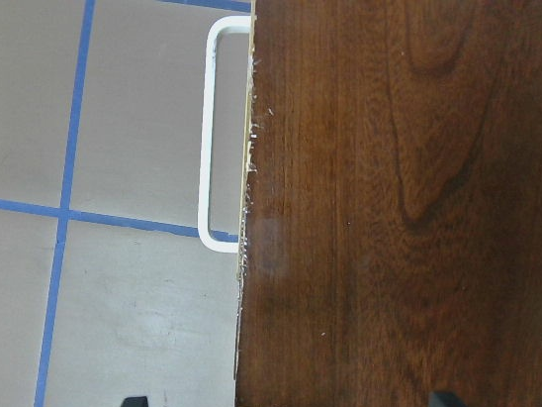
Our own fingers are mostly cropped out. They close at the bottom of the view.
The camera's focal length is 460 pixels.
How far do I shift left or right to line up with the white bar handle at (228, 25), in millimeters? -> 28 mm to the left, approximately.
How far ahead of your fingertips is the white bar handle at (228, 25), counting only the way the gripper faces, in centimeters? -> 19 cm more.
